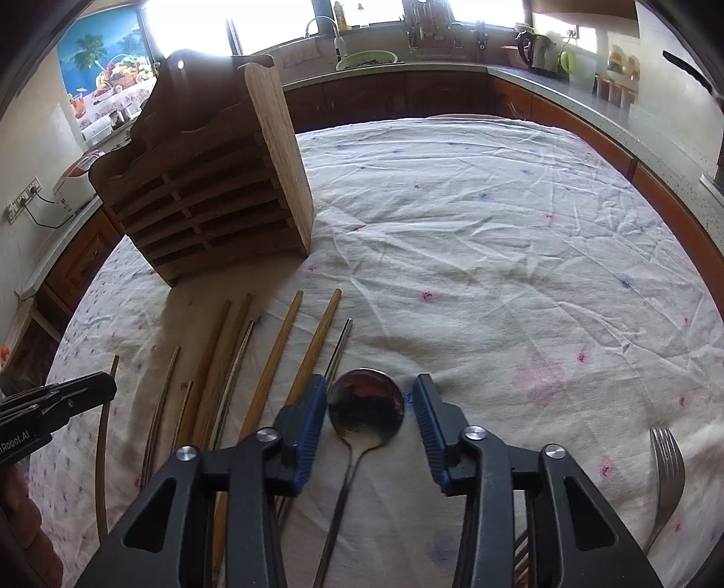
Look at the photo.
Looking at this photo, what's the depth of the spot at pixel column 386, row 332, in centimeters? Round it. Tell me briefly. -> About 14 cm.
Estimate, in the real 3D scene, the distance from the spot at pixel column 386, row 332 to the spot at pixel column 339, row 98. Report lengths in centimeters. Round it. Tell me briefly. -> approx 123 cm
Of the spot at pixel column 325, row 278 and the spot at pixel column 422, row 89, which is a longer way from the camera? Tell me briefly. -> Farther: the spot at pixel column 422, row 89
